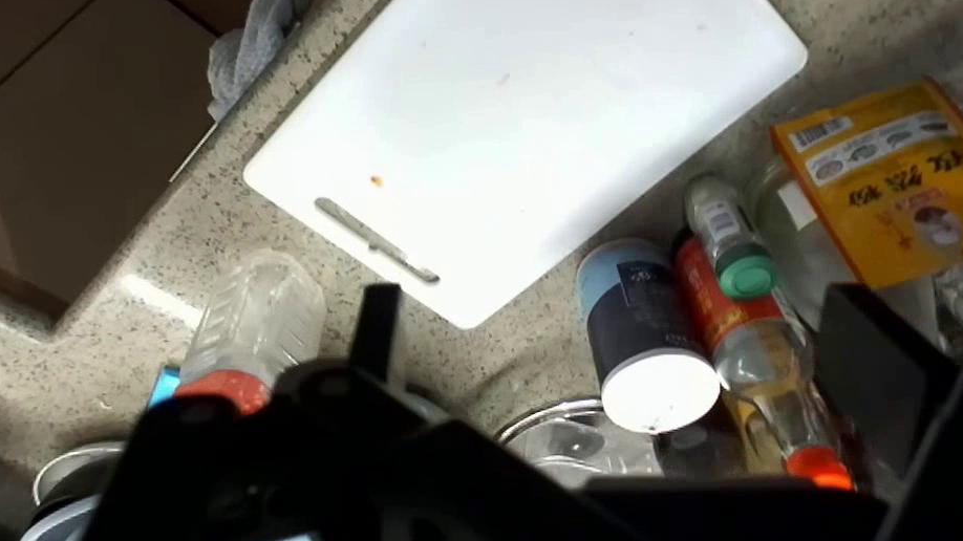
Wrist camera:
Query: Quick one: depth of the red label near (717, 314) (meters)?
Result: 0.573 meters
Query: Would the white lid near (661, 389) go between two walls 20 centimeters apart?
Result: yep
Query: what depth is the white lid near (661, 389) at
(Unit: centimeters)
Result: 57.3 centimeters
